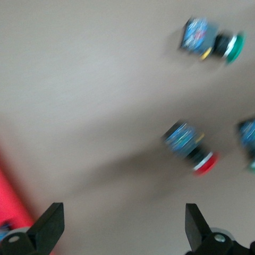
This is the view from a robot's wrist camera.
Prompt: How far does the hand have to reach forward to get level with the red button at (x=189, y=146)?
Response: 12.3 centimeters

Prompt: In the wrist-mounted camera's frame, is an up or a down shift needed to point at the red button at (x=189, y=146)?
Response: up

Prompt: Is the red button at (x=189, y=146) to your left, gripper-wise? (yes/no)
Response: no

